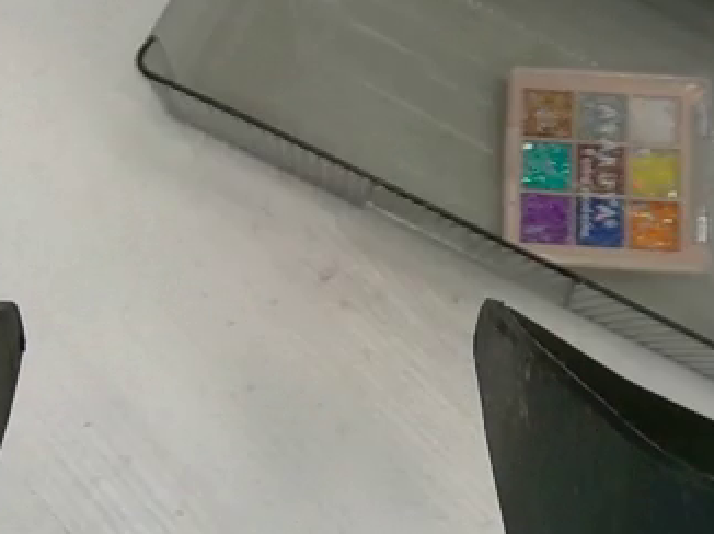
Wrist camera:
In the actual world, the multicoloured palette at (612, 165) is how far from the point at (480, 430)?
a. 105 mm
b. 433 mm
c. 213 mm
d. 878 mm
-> a
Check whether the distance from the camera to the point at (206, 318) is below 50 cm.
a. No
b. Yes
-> b
